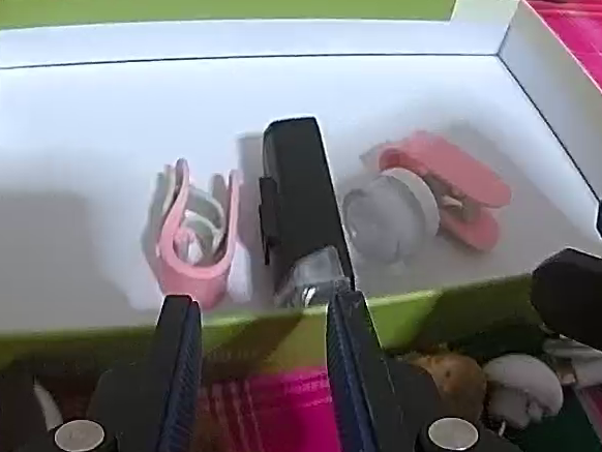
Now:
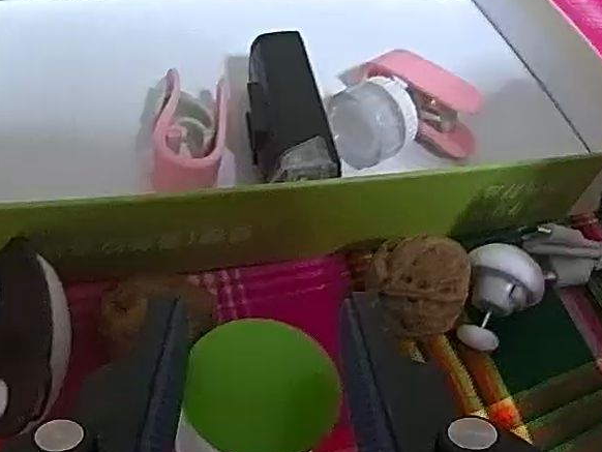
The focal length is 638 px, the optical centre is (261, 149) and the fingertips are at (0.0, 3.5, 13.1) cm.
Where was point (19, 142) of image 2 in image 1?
[23, 235]
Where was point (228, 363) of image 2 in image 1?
out of view
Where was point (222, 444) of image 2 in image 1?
out of view
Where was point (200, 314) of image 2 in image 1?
[205, 439]
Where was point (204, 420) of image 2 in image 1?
out of view
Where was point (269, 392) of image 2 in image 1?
out of view
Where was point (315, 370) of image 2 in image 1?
out of view
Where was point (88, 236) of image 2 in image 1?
[90, 358]
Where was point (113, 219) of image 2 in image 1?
[115, 345]
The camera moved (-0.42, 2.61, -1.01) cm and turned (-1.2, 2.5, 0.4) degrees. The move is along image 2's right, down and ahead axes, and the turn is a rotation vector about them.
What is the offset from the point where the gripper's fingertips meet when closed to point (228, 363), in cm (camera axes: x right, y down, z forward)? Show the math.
In image 1: out of view, so can't triangulate
Depth ≈ 12.8 cm
Right of the camera ≈ -0.7 cm
Down from the camera ≈ 4.5 cm
From the fingertips = (right, down, depth) − fingertips = (-0.7, 4.5, 12.8) − (0.0, 3.5, 13.1) = (-0.7, 1.0, -0.3) cm
Between the fingers? yes
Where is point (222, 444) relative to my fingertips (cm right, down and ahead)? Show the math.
In image 1: out of view, so can't triangulate
Depth ≈ 11.5 cm
Right of the camera ≈ -0.8 cm
Down from the camera ≈ 5.7 cm
From the fingertips = (right, down, depth) − fingertips = (-0.8, 5.7, 11.5) − (0.0, 3.5, 13.1) = (-0.8, 2.2, -1.6) cm
Between the fingers? maybe
